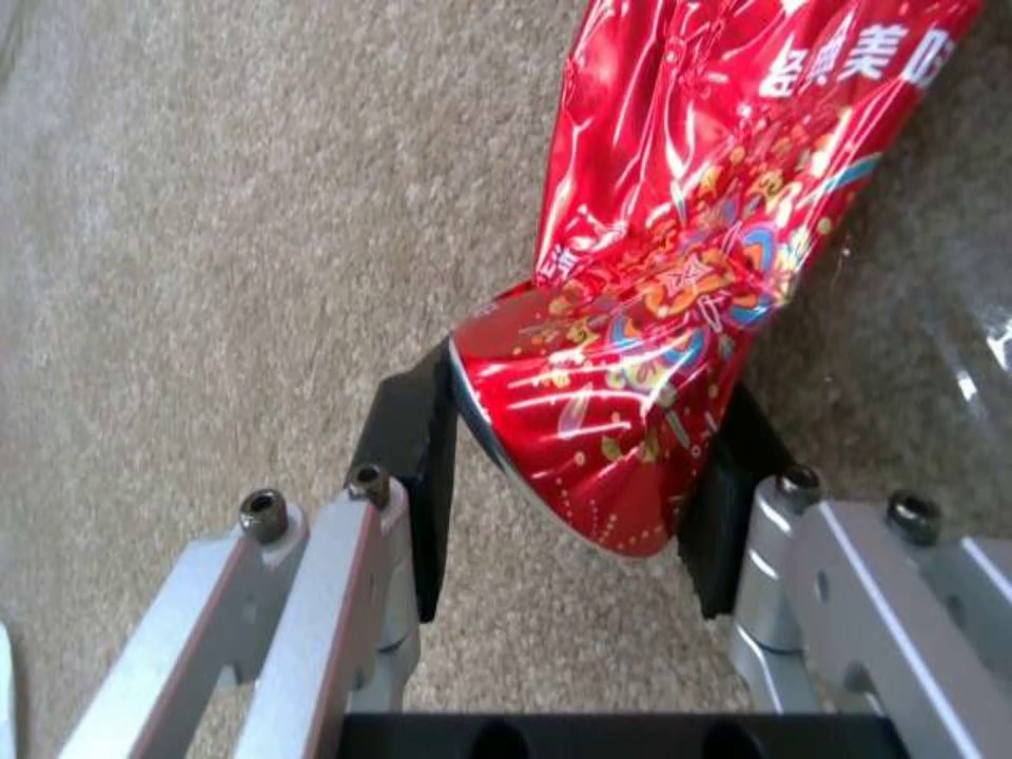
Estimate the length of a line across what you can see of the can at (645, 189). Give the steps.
True size ≈ 5.5 cm
Opposite edges: (554, 137), (798, 278)
Apparent size = √((798 - 554)² + (278 - 137)²) = 282 px
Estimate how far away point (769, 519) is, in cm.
7.6
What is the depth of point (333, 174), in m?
0.197
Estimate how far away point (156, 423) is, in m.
0.266
